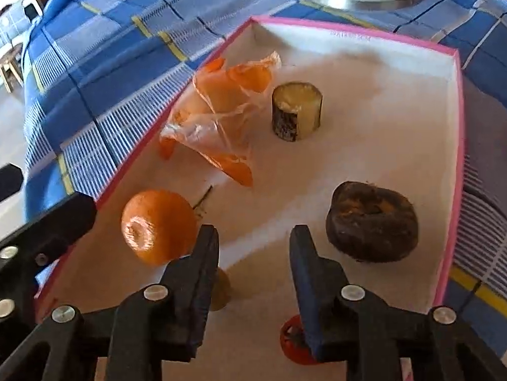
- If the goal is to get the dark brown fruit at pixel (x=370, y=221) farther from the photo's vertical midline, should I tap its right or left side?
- Left.
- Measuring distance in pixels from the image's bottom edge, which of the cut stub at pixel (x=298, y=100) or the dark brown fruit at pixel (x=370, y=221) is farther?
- The cut stub.
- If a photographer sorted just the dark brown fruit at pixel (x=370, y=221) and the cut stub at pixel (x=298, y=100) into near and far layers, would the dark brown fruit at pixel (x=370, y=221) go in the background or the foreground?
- The foreground.
